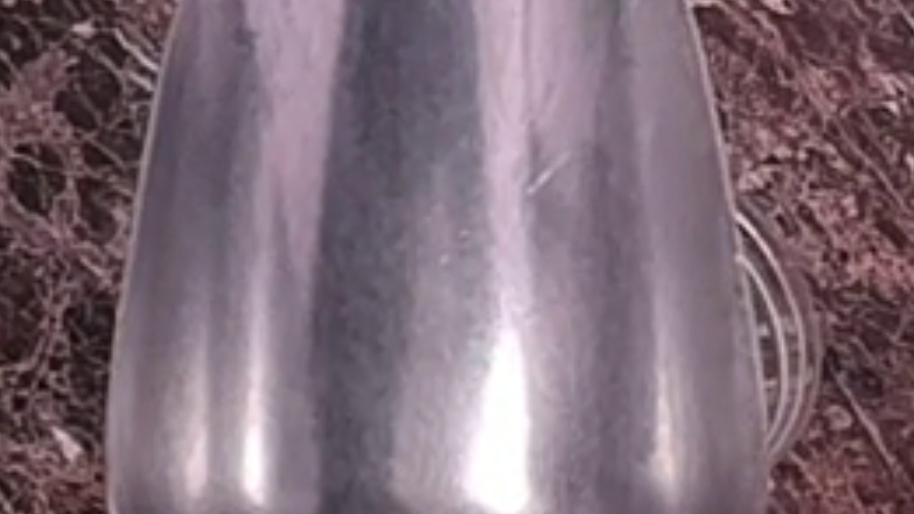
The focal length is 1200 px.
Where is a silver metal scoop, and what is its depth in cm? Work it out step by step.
Position in the image: (439, 466)
Endpoints: (110, 459), (765, 459)
Apparent span = 765 − 110 = 655 px
Actual span ≈ 5.8 cm
Depth = focal length × actual span / apparent span = 1200 × 5.8 / 655 = 10.6 cm
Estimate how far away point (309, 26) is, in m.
0.120
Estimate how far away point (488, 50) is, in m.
0.118
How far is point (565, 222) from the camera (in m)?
0.111
